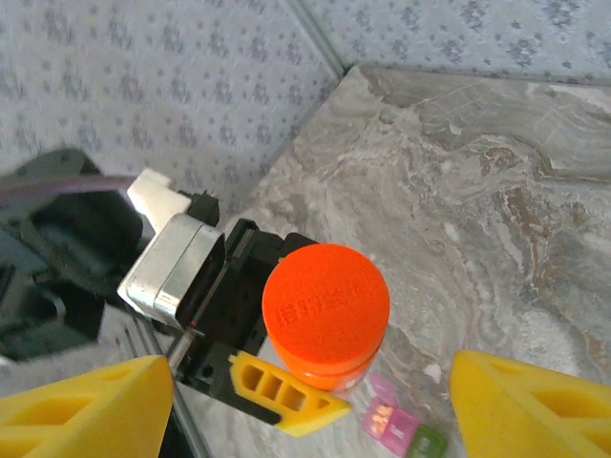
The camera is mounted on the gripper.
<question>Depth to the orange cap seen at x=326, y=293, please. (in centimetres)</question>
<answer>14.5 centimetres</answer>
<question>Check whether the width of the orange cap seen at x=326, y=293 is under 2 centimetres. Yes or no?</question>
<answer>no</answer>
